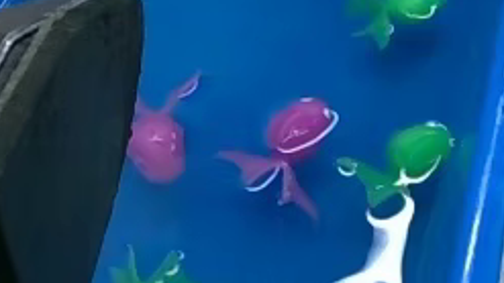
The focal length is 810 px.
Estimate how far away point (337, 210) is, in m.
0.246
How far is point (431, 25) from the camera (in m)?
0.298
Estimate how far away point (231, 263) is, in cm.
23.3
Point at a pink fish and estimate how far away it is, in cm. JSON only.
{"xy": [309, 119], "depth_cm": 25.8}
